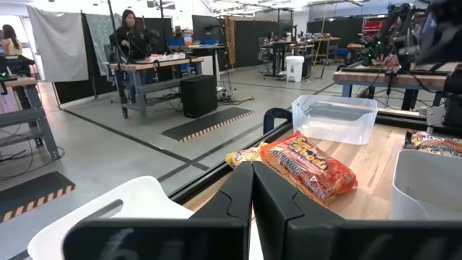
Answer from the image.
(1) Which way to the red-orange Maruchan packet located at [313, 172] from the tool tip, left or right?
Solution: The side of the gripper that the red-orange Maruchan packet located at [313, 172] is on is the right.
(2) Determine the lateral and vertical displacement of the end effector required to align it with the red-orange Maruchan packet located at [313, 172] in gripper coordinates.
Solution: To center the red-orange Maruchan packet located at [313, 172] on the tool axis, the gripper moves 4.5 in to the right and 5.0 in down.
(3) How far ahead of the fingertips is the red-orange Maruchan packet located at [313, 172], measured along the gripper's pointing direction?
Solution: The gripper's remaining advance to be level with the red-orange Maruchan packet located at [313, 172] is 8.8 in.
